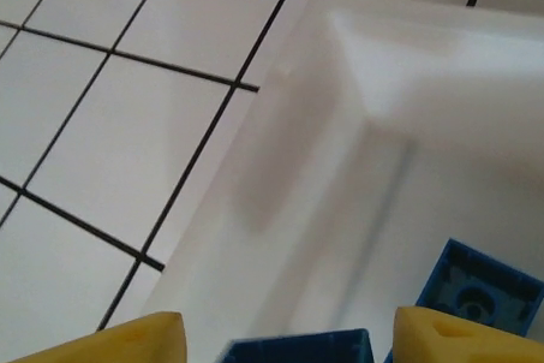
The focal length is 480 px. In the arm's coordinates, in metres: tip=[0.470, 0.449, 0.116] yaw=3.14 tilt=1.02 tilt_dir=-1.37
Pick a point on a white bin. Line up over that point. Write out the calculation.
White bin: pixel (290, 179)
Going straight down, the gripper lands at: (296, 340)
Gap right in the picture ≈ -0.010 m
Gap up in the picture ≈ 0.055 m
Picture right, in the arm's axes = (cos(yaw), sin(yaw)) = (cos(3.14), sin(3.14)) = (-1.000, 0.002)
Picture up, in the arm's axes = (-sin(yaw), cos(yaw)) = (-0.002, -1.000)
Move = gap right * picture right + gap up * picture up = -0.010 * (-1.000, 0.002) + 0.055 * (-0.002, -1.000) = (0.010, -0.055) m
Goal = tip + move = (0.470, 0.449) + (0.010, -0.055) = (0.480, 0.394) m
Distance to move = sqrt(0.010^2 + (-0.055)^2) = 0.056 m
Lined up already (within 0.02 m)? 0.056 >= 0.02, so no
